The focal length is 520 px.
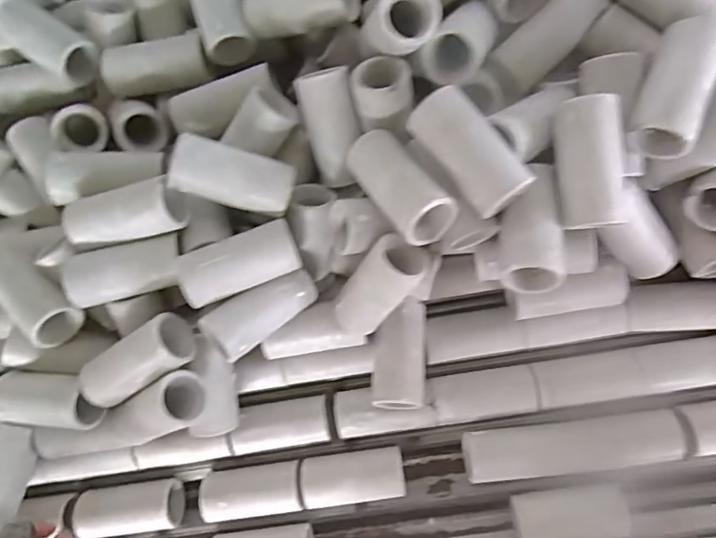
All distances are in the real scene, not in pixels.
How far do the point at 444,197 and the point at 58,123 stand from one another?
31.4 centimetres

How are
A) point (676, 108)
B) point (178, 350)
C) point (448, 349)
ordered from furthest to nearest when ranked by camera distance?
point (448, 349)
point (178, 350)
point (676, 108)

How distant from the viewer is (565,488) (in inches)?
16.57

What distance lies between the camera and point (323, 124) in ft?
1.26

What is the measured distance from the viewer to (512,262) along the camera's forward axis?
344 mm

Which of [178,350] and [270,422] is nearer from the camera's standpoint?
[178,350]

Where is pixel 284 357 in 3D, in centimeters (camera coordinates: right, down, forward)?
(-6.3, 7.6, 44.5)

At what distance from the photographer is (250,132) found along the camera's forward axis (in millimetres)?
383

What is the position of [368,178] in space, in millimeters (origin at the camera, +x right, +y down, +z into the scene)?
(8, -64, 368)

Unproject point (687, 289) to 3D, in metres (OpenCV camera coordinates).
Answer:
(0.263, 0.016, 0.416)

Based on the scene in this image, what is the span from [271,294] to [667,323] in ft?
1.04

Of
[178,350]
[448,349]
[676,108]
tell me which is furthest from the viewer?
[448,349]

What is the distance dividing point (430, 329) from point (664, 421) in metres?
0.20

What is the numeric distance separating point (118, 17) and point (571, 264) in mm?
422

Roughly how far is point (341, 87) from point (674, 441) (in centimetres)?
37.2

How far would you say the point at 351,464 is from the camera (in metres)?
0.44

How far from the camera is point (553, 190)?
1.155 ft

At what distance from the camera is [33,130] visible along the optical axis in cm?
45.8

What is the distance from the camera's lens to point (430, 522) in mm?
456

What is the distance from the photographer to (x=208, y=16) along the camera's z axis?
425 mm

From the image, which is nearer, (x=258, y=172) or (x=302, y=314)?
(x=258, y=172)

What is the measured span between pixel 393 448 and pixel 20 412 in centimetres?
30.3

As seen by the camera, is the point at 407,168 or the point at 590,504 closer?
the point at 407,168
